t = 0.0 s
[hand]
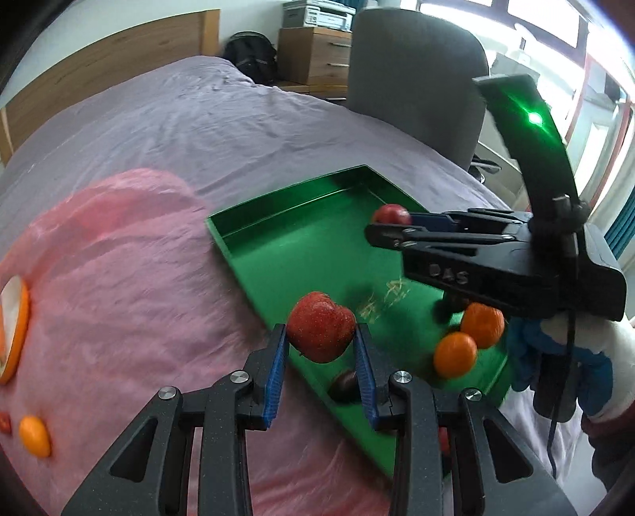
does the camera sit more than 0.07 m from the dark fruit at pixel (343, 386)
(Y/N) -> Y
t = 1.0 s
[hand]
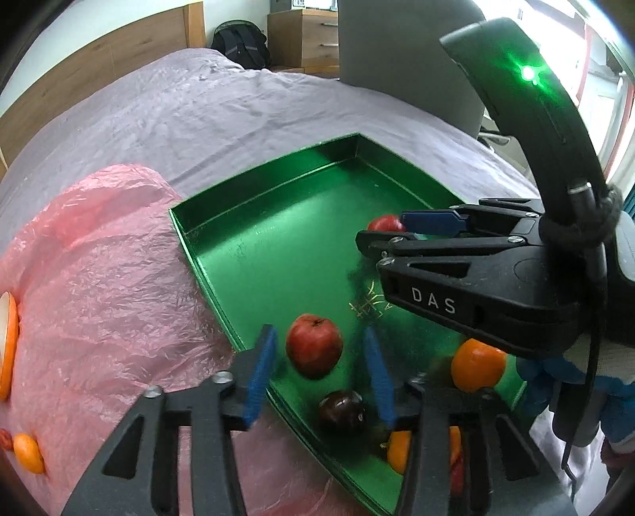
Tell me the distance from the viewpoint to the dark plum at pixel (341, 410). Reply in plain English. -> It's 0.107 m away.
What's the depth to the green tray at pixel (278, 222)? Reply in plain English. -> It's 0.203 m away.
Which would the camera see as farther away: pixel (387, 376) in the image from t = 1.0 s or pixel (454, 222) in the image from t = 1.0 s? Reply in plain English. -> Pixel (454, 222) in the image from t = 1.0 s is the more distant one.
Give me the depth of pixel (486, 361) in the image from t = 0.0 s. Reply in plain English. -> Close to 0.184 m.
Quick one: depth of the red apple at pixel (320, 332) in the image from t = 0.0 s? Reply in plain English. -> 0.106 m, roughly.
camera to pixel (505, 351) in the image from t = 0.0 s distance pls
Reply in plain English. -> About 0.191 m.
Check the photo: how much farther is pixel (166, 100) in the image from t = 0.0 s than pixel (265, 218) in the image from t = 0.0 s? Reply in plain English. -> Looks like 0.328 m.
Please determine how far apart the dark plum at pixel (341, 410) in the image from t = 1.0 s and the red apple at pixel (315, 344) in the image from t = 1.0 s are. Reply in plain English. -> 0.038 m or so.
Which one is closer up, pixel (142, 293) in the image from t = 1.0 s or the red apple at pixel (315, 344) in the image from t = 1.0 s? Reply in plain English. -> The red apple at pixel (315, 344) in the image from t = 1.0 s, it seems.
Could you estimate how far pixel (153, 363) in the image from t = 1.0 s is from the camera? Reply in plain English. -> It's about 0.122 m away.
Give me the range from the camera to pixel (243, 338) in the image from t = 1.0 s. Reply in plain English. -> Around 0.146 m.
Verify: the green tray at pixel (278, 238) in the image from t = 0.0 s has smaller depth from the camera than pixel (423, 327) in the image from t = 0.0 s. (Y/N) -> N
